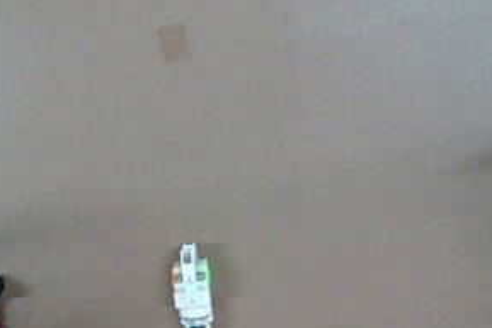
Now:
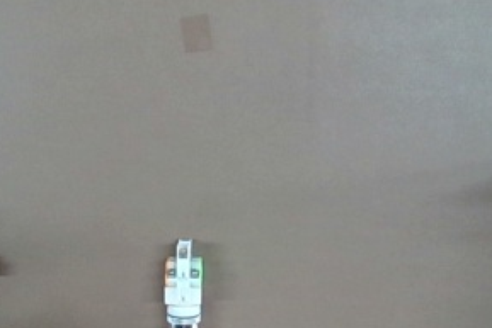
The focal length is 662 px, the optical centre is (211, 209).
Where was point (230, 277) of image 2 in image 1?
[237, 274]
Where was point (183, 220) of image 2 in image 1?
[184, 223]
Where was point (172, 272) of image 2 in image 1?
[179, 277]
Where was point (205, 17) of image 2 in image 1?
[180, 26]
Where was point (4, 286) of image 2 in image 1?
[24, 306]
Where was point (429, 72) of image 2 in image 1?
[409, 50]
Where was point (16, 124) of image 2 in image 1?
[13, 153]
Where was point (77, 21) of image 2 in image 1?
[57, 46]
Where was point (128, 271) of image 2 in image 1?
[139, 279]
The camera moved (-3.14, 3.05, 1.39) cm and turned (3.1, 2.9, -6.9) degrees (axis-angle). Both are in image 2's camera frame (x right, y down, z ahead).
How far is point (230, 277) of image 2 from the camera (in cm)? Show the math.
In image 1: (237, 274)
Lens distortion: small
With the camera's turn undone = (237, 274) rotated by (-3.1, -2.9, 6.9) degrees = (193, 311)
Shift in x = 193 - 230 = -37 px
Pixels from centre = 193 - 211 = -18 px
Depth = (focal length * move right - pixels from centre * move ahead) / shift = (662 * (-3.14) - (-18) * 1.39) / (-37) = (-2078.68 - (-25.02)) / (-37) = -2053.66 / (-37) = 55.5 cm
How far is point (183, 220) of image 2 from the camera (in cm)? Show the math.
In image 1: (184, 223)
Lens distortion: small
With the camera's turn undone = (184, 223) rotated by (-3.1, -2.9, 6.9) degrees = (147, 254)
Shift in x = 147 - 183 = -36 px
Pixels from centre = 147 - 211 = -64 px
Depth = (focal length * move right - pixels from centre * move ahead) / shift = (662 * (-3.14) - (-64) * 1.39) / (-36) = (-2078.68 - (-88.96)) / (-36) = -1989.72 / (-36) = 55.3 cm
